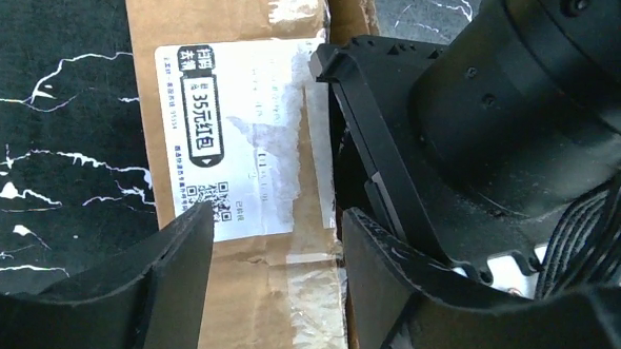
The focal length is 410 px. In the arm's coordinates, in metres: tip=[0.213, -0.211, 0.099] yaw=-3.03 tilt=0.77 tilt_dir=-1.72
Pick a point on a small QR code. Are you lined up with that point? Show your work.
Small QR code: at (215, 192)
Spot straight below the gripper: (271, 208)
Offset right in the picture ≈ -0.022 m
Offset up in the picture ≈ 0.008 m
Picture right, in the arm's axes = (cos(yaw), sin(yaw)) = (cos(-3.03), sin(-3.03)) = (-0.994, -0.111)
Picture up, in the arm's axes = (-sin(yaw), cos(yaw)) = (0.111, -0.994)
Move = offset right × picture right + offset up × picture up = -0.022 × (-0.994, -0.111) + 0.008 × (0.111, -0.994) = (0.023, -0.006) m
Goal = tip + move = (0.213, -0.211) + (0.023, -0.006) = (0.236, -0.217) m
Distance to move = √(0.023² + (-0.006)²) = 0.024 m
Lined up (within 0.02 m)? 0.024 ≥ 0.02, so no
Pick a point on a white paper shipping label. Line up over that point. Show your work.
White paper shipping label: at (232, 96)
Spot straight below the gripper: (271, 208)
Offset right in the picture ≈ -0.015 m
Offset up in the picture ≈ 0.044 m
Picture right, in the arm's axes = (cos(yaw), sin(yaw)) = (cos(-3.03), sin(-3.03)) = (-0.994, -0.111)
Picture up, in the arm's axes = (-sin(yaw), cos(yaw)) = (0.111, -0.994)
Move = offset right × picture right + offset up × picture up = -0.015 × (-0.994, -0.111) + 0.044 × (0.111, -0.994) = (0.020, -0.042) m
Goal = tip + move = (0.213, -0.211) + (0.020, -0.042) = (0.233, -0.253) m
Distance to move = √(0.020² + (-0.042)²) = 0.047 m
Lined up before the move (within 0.02 m)? 0.047 ≥ 0.02, so no
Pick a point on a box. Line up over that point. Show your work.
Box: at (226, 10)
Spot straight below the gripper: (271, 208)
Offset right in the picture ≈ -0.018 m
Offset up in the picture ≈ 0.074 m
Picture right, in the arm's axes = (cos(yaw), sin(yaw)) = (cos(-3.03), sin(-3.03)) = (-0.994, -0.111)
Picture up, in the arm's axes = (-sin(yaw), cos(yaw)) = (0.111, -0.994)
Move = offset right × picture right + offset up × picture up = -0.018 × (-0.994, -0.111) + 0.074 × (0.111, -0.994) = (0.026, -0.072) m
Goal = tip + move = (0.213, -0.211) + (0.026, -0.072) = (0.239, -0.283) m
Distance to move = √(0.026² + (-0.072)²) = 0.077 m
Lined up before the move (within 0.02 m)? 0.077 ≥ 0.02, so no
